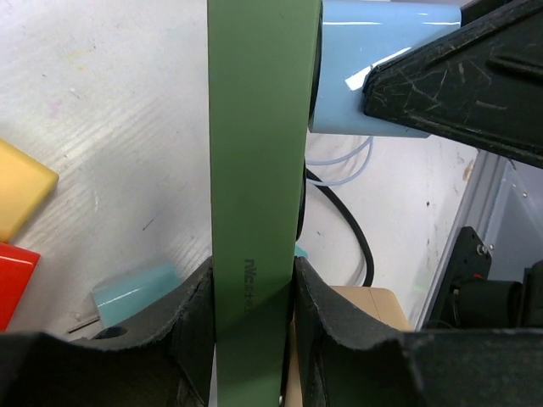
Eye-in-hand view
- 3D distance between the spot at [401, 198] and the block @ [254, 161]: 305 millimetres
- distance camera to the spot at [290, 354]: 136 millimetres
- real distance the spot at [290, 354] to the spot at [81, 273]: 127 millimetres
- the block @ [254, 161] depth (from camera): 96 millimetres
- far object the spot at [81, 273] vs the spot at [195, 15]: the spot at [195, 15]
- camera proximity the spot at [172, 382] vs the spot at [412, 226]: the spot at [172, 382]
